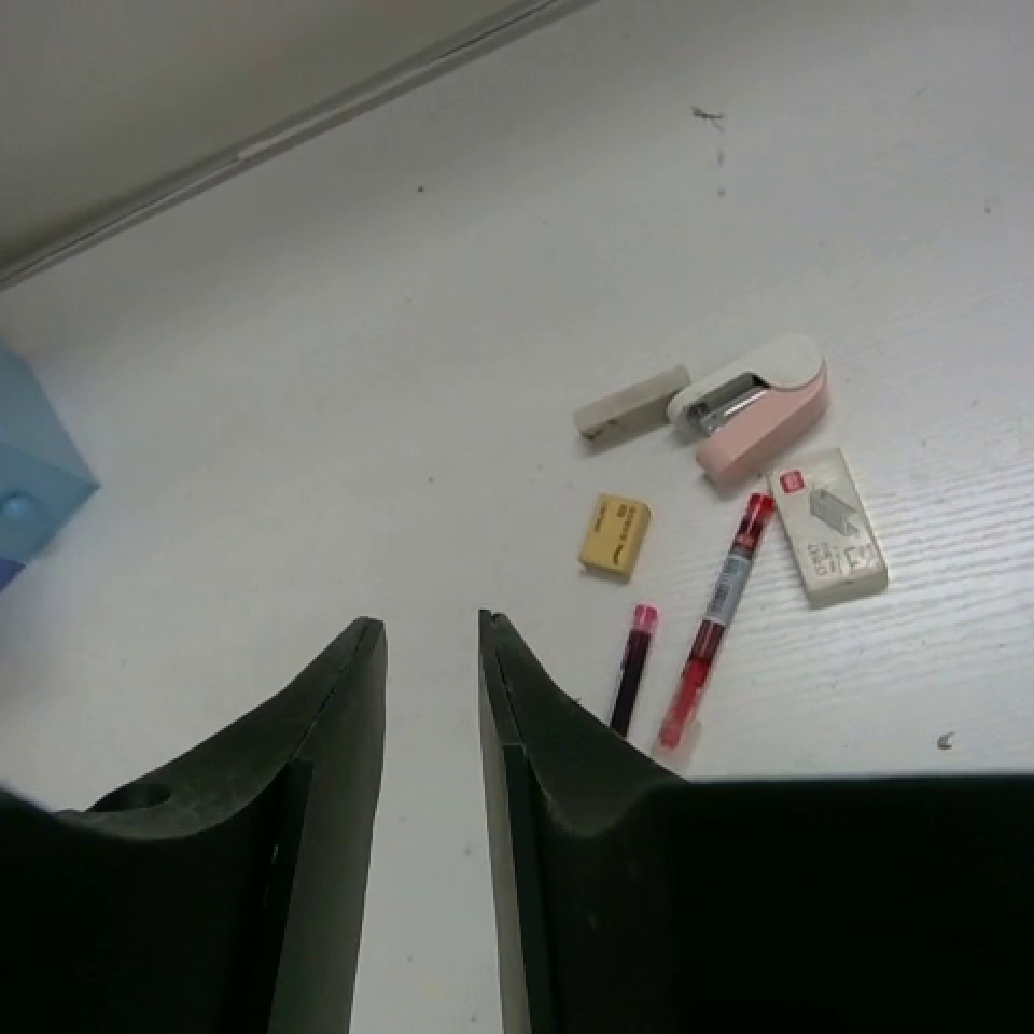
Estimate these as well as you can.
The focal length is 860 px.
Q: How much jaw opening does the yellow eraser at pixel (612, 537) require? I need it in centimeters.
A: 2.3 centimeters.
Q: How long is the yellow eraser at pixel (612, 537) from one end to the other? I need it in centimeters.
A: 3.5 centimeters.
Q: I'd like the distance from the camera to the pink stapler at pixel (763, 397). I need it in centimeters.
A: 35.1 centimeters.
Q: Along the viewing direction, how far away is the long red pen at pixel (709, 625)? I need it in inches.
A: 13.6 inches.
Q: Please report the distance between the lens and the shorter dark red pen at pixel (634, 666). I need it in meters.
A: 0.355 meters.
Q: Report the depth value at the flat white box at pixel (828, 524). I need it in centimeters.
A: 33.3 centimeters.
